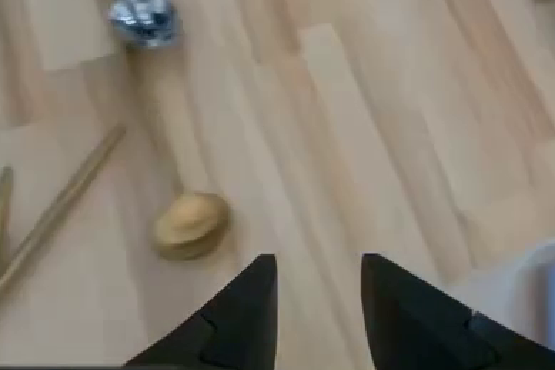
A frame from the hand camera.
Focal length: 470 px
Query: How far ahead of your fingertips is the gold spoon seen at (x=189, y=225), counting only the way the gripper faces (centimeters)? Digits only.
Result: 10.8
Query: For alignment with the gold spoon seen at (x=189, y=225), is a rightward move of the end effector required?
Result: no
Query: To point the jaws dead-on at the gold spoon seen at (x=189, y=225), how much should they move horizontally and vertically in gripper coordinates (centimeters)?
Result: left 5.6 and down 3.7
